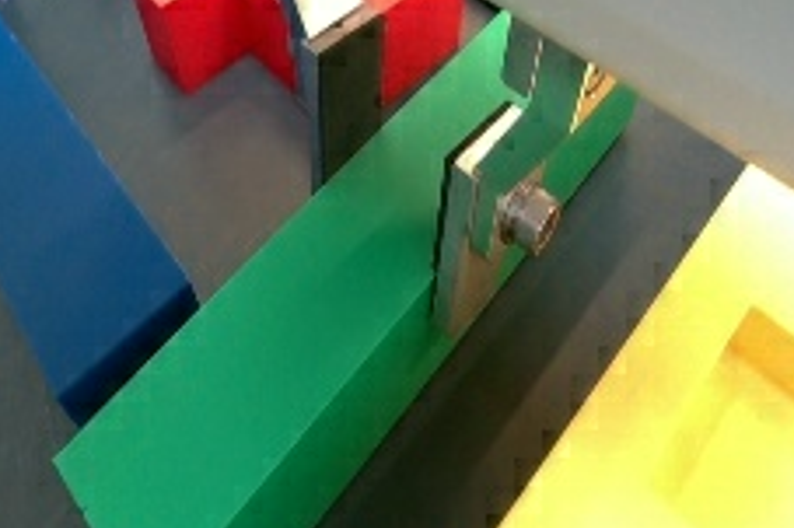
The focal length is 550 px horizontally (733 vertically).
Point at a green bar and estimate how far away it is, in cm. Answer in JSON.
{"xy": [204, 473], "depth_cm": 10.9}
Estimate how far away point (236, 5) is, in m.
0.22
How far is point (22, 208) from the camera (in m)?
0.15
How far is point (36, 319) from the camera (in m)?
0.13
